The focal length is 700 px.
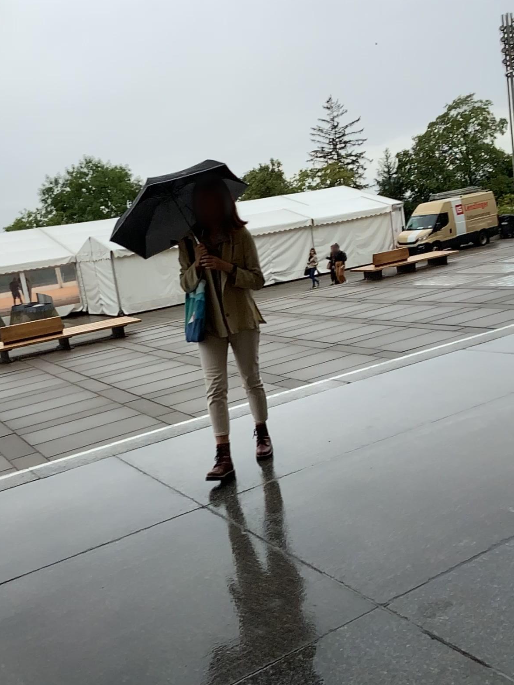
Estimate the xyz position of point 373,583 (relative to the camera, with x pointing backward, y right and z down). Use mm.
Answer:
(-2685, 450, 929)

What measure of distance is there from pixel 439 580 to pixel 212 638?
0.88 meters

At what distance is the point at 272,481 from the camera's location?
137 inches

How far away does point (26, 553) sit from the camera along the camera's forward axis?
343 cm

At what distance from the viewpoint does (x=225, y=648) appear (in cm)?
240

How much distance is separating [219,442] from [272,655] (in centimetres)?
151

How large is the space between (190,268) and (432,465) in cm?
178

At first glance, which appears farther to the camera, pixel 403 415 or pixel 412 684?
pixel 403 415

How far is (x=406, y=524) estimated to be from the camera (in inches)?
124

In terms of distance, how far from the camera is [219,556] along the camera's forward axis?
311cm

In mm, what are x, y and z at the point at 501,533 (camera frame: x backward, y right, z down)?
(-2932, 1025, 803)

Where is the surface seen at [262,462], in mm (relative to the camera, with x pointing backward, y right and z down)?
(-3537, 27, 607)

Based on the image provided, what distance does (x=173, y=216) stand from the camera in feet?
13.8

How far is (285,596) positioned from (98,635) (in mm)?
722

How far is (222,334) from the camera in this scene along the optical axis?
407cm

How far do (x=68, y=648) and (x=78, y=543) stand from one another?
3.09ft

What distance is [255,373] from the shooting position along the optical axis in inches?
165

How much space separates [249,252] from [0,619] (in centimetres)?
233

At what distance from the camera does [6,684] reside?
2.38 metres
